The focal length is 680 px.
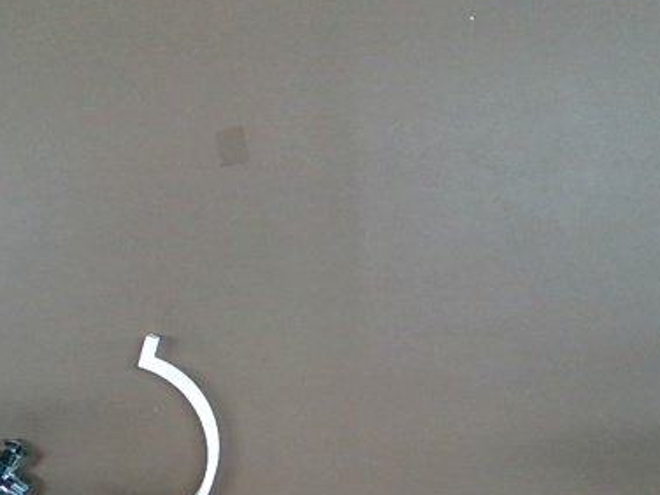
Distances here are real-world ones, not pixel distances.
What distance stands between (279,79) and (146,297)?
20.6 cm

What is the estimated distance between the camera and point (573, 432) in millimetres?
571

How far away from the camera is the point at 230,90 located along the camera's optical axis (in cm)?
55.7

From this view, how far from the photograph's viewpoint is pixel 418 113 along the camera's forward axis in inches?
22.38

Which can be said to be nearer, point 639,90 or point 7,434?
point 7,434

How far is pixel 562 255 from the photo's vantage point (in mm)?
575

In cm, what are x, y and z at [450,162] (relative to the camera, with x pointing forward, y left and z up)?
(56.9, -9.5, 6.7)

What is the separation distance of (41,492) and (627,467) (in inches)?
19.34

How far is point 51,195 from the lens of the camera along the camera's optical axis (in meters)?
0.542

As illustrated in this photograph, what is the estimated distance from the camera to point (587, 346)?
0.574m

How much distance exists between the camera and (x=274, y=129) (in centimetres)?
55.9

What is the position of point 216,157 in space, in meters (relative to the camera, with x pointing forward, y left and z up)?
(0.554, 0.092, 0.072)

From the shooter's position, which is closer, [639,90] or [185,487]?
[185,487]

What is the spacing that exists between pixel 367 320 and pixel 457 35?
23.6 centimetres

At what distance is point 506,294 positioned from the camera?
0.570 m

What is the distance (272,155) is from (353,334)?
0.159 meters

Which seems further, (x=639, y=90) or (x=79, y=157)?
(x=639, y=90)

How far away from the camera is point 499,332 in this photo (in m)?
0.569

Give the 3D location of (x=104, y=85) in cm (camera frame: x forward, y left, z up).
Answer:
(54.8, 18.2, 13.1)

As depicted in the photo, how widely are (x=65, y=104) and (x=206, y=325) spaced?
212 millimetres

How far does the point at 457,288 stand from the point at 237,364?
18.9 centimetres
